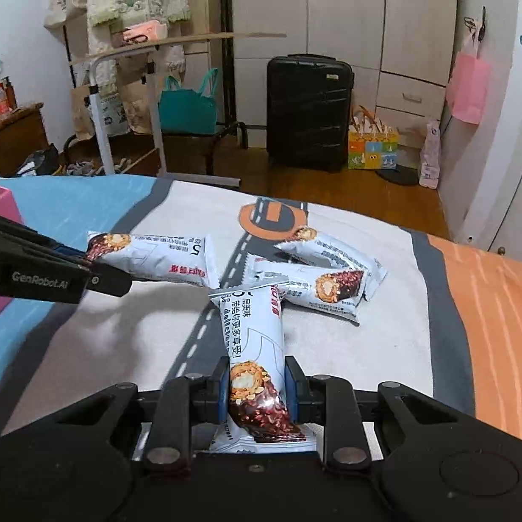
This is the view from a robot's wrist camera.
### How wide is the snack bag at pixel (147, 257) from the gripper's point of view? [centimeters] A rough figure will do. Use a full sentence.
The width of the snack bag at pixel (147, 257) is 3cm.

### For the teal bag at pixel (187, 112) and the snack bag at pixel (147, 257), which is farther from the camera? Use a full sentence.
As for the teal bag at pixel (187, 112) and the snack bag at pixel (147, 257), the farther away is the teal bag.

